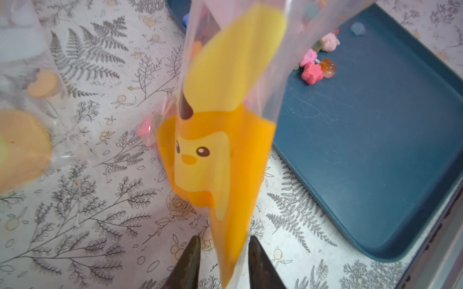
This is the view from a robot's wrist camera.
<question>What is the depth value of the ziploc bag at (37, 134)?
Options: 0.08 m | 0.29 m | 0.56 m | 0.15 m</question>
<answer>0.15 m</answer>
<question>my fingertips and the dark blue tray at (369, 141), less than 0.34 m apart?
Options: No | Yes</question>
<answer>Yes</answer>
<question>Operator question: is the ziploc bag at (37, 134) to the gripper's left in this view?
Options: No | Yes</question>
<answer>Yes</answer>
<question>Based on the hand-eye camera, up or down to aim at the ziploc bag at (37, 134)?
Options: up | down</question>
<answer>up</answer>
